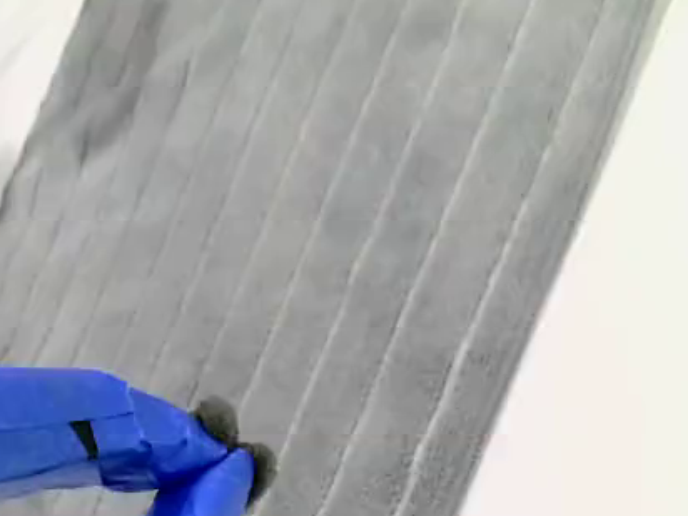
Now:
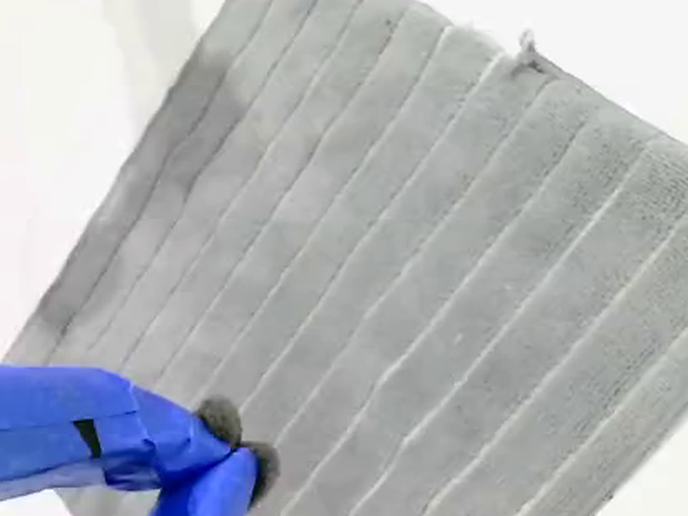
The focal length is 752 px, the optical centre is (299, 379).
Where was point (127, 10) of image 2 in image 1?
out of view
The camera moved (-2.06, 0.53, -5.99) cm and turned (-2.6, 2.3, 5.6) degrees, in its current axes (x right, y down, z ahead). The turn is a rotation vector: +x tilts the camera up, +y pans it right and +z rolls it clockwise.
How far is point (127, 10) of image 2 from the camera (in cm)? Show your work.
In image 1: out of view, so can't triangulate
Estimated depth: about 32.6 cm
